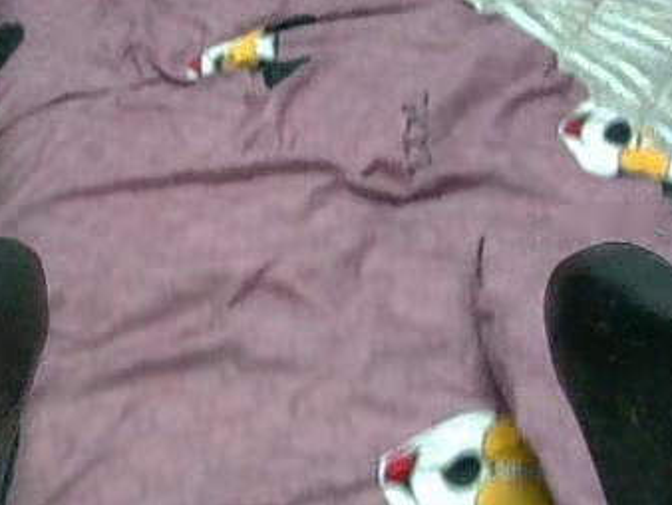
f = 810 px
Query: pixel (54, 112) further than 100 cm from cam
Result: no
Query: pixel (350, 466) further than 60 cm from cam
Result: no
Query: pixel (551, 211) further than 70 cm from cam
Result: no
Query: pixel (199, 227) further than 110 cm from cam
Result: no
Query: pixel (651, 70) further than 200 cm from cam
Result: no
